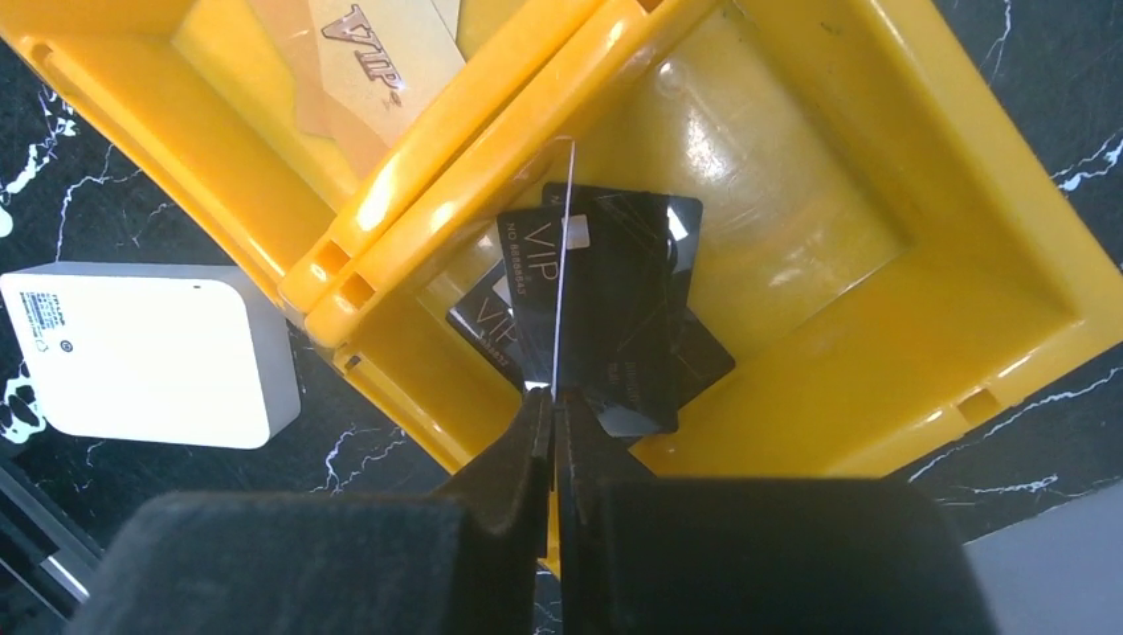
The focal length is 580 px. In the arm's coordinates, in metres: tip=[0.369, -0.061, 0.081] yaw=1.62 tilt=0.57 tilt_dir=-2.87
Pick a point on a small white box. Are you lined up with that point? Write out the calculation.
Small white box: at (154, 340)
Going straight down, the gripper lands at: (555, 334)
Error right in the image ≈ -0.155 m
Error up in the image ≈ -0.010 m
Image right, in the arm's axes = (cos(yaw), sin(yaw)) = (cos(1.62), sin(1.62)) = (-0.049, 0.999)
Image up, in the arm's axes = (-sin(yaw), cos(yaw)) = (-0.999, -0.049)
Move = error right × image right + error up × image up = -0.155 × (-0.049, 0.999) + (-0.010) × (-0.999, -0.049) = (0.018, -0.154) m
New position = tip + move = (0.369, -0.061) + (0.018, -0.154) = (0.387, -0.215) m
Length of the move = √(0.018² + (-0.154)²) = 0.155 m
Lined up (within 0.02 m)? 0.155 ≥ 0.02, so no
